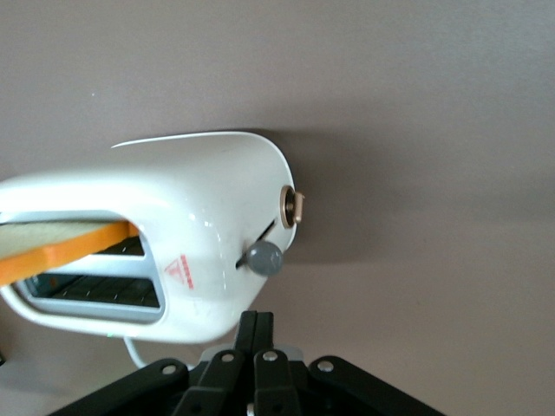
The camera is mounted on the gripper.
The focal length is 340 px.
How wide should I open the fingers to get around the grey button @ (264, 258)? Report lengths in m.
Around 0.023 m across.
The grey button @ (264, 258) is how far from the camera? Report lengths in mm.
Maybe 206 mm.
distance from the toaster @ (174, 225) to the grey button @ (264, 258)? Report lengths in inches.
About 2.3 in, straight-line.
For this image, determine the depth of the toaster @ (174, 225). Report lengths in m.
Approximately 0.199 m.
